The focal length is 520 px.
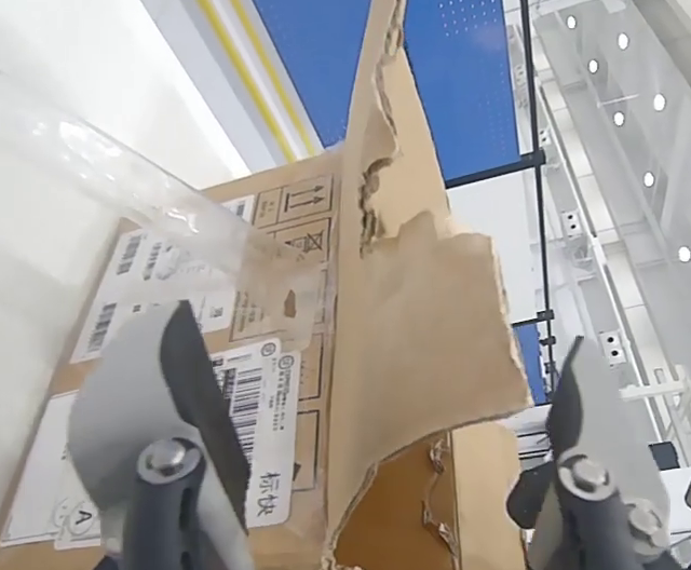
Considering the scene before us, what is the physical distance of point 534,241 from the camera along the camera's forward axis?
313.2 cm

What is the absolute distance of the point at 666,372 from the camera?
6.041 meters

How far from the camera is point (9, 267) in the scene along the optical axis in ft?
0.906

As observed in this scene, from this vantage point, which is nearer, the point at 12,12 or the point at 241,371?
the point at 241,371

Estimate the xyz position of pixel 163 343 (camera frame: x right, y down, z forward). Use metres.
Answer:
(-0.035, 0.011, 0.100)

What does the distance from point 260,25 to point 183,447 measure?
2.351 m

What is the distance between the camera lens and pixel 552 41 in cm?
795.8

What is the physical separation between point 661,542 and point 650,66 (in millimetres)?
8505

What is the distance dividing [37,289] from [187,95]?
26.4 cm

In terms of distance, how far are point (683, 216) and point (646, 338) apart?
5.631 feet

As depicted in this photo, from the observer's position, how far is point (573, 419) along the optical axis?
0.094 metres

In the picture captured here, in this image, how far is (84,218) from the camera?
33.3cm

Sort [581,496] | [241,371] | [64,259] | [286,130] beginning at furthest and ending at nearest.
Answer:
1. [286,130]
2. [64,259]
3. [241,371]
4. [581,496]

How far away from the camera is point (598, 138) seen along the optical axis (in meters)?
7.571

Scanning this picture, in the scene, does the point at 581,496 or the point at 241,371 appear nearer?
the point at 581,496

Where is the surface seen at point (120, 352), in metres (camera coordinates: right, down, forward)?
(-0.043, 0.013, 0.100)

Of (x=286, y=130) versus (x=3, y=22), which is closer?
(x=3, y=22)

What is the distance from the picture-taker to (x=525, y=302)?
3580 mm

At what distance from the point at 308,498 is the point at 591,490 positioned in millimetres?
108

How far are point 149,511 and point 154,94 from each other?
0.430 m

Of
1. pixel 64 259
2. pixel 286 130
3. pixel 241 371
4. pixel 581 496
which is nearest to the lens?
pixel 581 496

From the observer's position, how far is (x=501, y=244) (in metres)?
3.138

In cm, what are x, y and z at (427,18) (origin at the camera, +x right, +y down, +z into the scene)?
(32.6, -106.7, 214.5)
